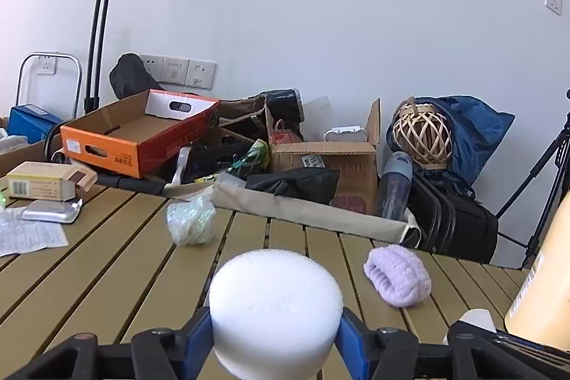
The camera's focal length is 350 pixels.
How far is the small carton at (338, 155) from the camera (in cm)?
77.3
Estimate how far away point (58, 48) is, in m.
0.950
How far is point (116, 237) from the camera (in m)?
0.437
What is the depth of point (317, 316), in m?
0.125
